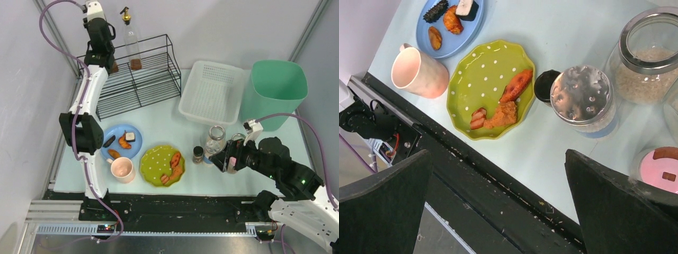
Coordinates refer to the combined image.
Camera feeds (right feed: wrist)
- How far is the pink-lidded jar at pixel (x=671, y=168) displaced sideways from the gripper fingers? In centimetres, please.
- The lateral shift required before the jaws line up with the pink-lidded jar at pixel (x=671, y=168) is 15.6 cm right.
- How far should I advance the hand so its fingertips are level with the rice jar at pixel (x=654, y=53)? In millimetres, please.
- The remaining forward travel before the fingers are even with the rice jar at pixel (x=654, y=53) is 124 mm.
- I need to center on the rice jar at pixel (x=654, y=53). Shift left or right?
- In this image, the rice jar at pixel (x=654, y=53) sits on the gripper's right.
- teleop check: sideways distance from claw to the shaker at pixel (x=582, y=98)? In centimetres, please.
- Relative to the jaws, the side-to-side position of the shaker at pixel (x=582, y=98) is 7.8 cm right.
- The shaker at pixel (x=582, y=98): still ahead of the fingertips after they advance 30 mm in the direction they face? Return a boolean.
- true
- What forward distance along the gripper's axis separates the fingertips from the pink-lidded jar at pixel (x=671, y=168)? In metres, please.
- For the fingertips to be even with the pink-lidded jar at pixel (x=671, y=168), the arm must advance 0.019 m.
